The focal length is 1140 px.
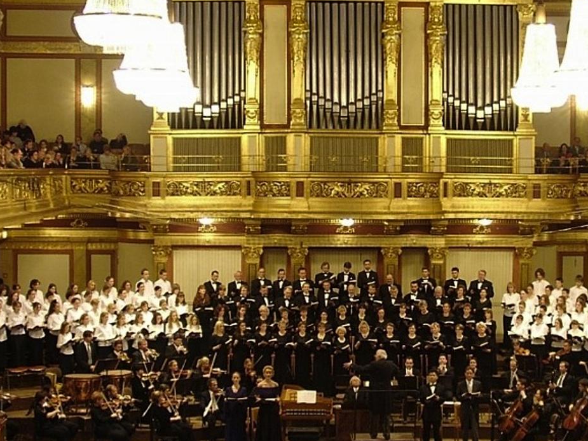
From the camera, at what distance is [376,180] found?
776 inches

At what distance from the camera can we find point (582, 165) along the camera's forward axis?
20.7 metres

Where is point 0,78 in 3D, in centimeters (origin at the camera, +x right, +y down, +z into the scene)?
(-554, -269, 2198)

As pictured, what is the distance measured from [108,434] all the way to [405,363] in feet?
14.1

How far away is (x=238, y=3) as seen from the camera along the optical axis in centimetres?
2053

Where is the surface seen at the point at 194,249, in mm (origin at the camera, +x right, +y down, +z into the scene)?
(-1816, 526, 21008)

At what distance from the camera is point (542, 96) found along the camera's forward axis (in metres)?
11.0

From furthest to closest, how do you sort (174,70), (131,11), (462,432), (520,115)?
(520,115) > (462,432) > (174,70) > (131,11)

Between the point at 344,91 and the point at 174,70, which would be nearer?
the point at 174,70

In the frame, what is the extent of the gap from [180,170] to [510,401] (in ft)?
25.4

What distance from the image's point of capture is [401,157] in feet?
66.3

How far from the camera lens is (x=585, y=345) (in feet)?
56.0

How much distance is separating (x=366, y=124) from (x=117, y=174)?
4458mm

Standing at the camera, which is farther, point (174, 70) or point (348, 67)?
point (348, 67)

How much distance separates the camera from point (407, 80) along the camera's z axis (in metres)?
20.4

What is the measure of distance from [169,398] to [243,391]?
0.99 meters

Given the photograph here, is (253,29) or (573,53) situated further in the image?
(253,29)

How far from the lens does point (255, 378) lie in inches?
588

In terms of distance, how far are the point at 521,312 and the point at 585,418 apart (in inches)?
140

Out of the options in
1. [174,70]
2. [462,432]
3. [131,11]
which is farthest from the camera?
[462,432]

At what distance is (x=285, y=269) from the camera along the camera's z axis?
68.9 feet

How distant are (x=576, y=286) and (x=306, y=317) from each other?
4.87 meters

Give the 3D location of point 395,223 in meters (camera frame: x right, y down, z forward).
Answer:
(1.83, 0.06, 20.51)
